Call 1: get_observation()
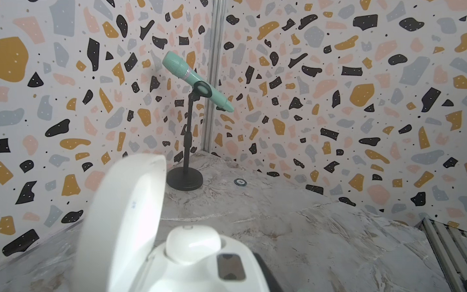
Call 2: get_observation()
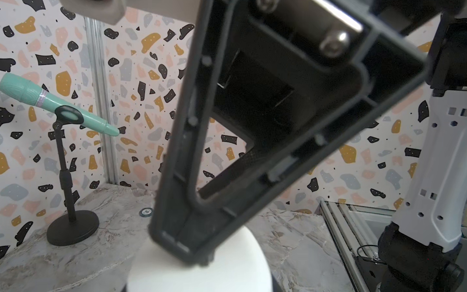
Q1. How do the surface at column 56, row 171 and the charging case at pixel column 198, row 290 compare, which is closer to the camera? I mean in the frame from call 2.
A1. The charging case at pixel column 198, row 290, it seems.

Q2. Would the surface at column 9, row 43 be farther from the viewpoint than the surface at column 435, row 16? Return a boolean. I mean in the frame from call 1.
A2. False

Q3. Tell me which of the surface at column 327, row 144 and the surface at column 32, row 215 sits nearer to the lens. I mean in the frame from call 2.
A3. The closer one is the surface at column 327, row 144.

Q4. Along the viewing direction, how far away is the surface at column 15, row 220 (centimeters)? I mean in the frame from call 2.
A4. Maybe 44.4 cm.

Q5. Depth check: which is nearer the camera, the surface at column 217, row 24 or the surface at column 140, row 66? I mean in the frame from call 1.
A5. That's the surface at column 140, row 66.

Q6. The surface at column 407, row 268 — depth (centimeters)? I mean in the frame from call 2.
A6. About 37.0 cm from the camera.

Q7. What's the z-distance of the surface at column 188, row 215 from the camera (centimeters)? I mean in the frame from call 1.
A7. Approximately 54.4 cm.

